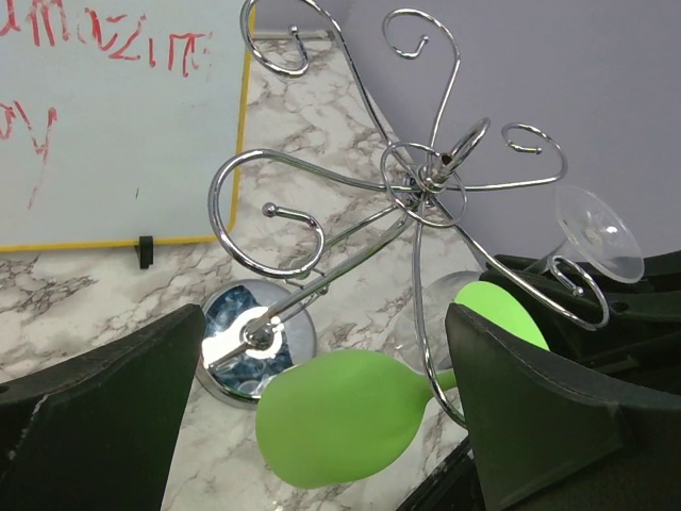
### Depth estimate for the point at (648, 137), please. Report lengths in meters.
0.531 metres

### is the point at (572, 30) behind the point at (660, 383) depth-wise
yes

### camera to the point at (554, 227) distance pls
Report lengths in meters.
0.662 metres

### Estimate the real-world distance between the point at (660, 383) and the point at (131, 484). Report lengths in meters.
0.276 metres

### Is the point at (131, 484) in excess of 0.06 metres from the lens?
yes

